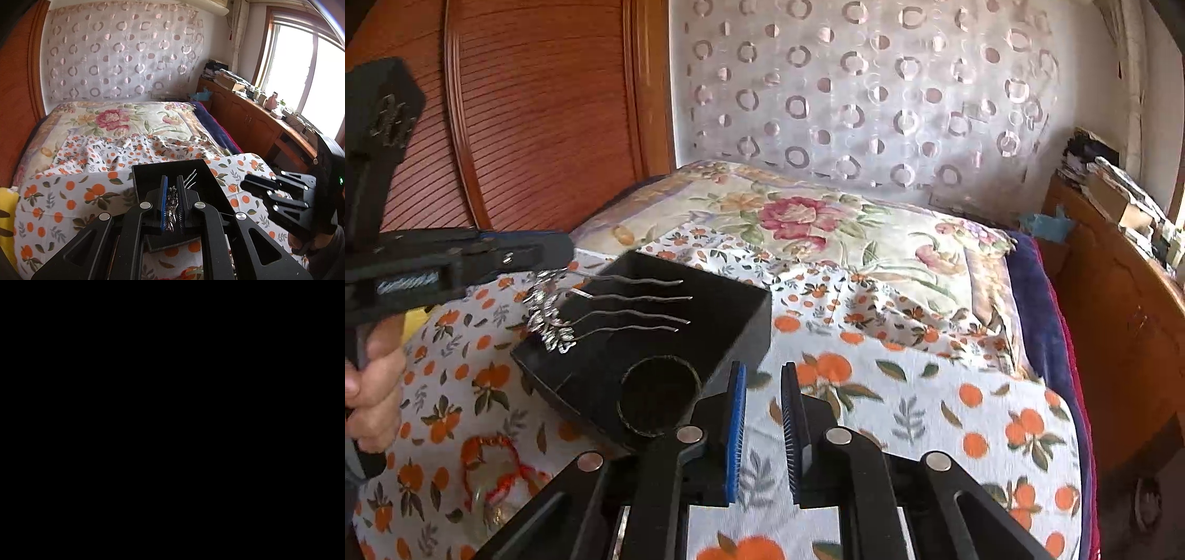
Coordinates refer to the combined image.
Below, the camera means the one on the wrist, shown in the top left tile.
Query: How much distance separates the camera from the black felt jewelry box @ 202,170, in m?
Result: 0.229m
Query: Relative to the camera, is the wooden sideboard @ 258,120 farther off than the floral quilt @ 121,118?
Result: yes
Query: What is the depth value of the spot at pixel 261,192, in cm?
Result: 14.1cm
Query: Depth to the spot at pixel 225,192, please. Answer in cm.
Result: 25.2cm
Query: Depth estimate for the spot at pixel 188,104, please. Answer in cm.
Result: 131.0cm
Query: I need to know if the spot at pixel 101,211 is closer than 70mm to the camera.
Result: no
